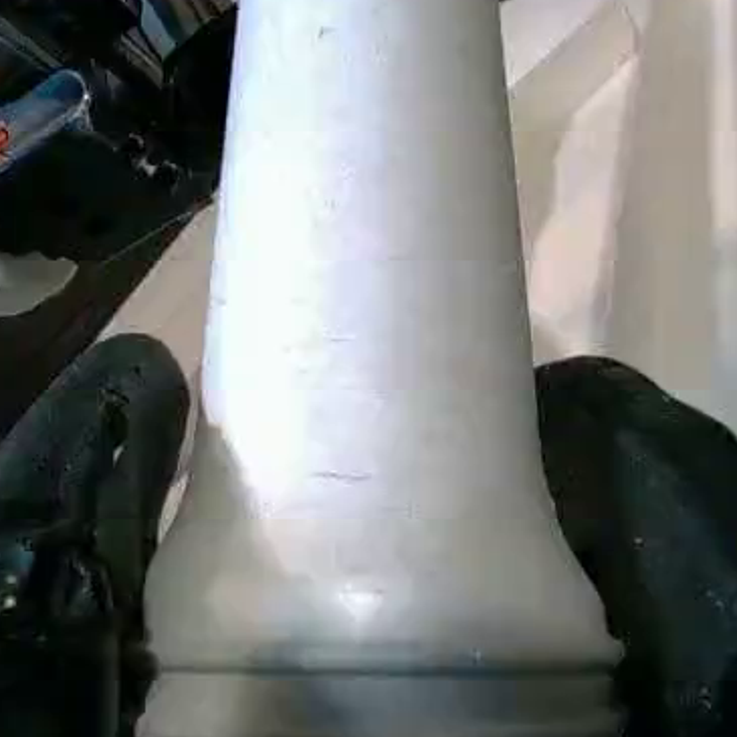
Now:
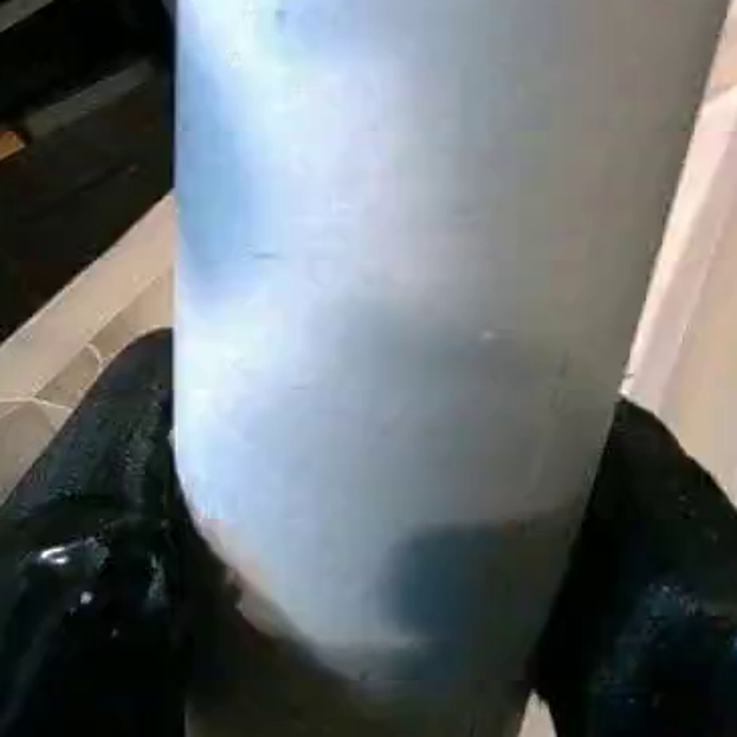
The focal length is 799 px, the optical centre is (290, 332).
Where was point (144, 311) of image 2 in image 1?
hidden
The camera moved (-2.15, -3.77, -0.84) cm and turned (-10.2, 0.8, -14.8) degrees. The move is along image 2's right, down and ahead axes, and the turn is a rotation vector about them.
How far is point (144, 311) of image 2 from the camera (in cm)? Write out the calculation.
Same point in image 1: hidden, so can't triangulate
Depth ≈ 40.4 cm
